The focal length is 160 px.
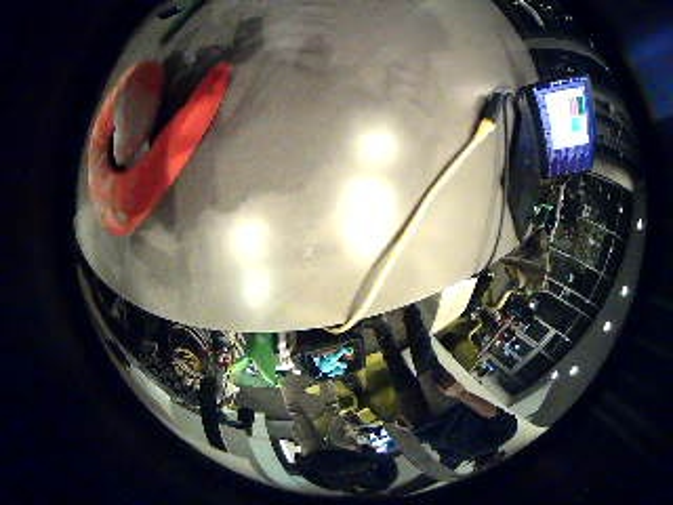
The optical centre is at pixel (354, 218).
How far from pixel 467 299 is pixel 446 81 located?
1611 millimetres

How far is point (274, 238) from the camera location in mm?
92

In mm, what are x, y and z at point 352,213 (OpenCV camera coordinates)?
(-4, 2, 108)

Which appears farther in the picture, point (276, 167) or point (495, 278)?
point (495, 278)

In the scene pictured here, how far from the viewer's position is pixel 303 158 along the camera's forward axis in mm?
87

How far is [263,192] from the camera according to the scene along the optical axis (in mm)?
83

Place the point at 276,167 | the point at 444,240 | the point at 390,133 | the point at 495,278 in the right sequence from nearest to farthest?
1. the point at 276,167
2. the point at 390,133
3. the point at 444,240
4. the point at 495,278

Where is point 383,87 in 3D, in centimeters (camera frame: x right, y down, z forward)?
(1.8, -8.6, 9.1)

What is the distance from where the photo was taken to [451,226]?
0.157 metres

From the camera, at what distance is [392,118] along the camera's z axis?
0.100 m

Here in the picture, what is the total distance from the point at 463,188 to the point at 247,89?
20.3 centimetres

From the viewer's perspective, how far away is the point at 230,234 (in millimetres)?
80

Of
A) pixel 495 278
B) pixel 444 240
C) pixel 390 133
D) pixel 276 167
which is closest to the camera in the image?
pixel 276 167

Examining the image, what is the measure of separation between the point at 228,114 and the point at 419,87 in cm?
13.6

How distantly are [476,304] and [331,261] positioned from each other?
99.88 inches

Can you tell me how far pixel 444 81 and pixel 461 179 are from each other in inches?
3.97

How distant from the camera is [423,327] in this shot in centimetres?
70.5

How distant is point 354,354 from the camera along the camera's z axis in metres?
0.828

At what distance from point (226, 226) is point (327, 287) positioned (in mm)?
85

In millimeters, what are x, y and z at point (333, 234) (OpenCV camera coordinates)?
(-17, 16, 107)

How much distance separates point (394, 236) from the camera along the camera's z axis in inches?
5.05

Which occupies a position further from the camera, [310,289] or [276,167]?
[310,289]

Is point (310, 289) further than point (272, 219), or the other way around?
point (310, 289)
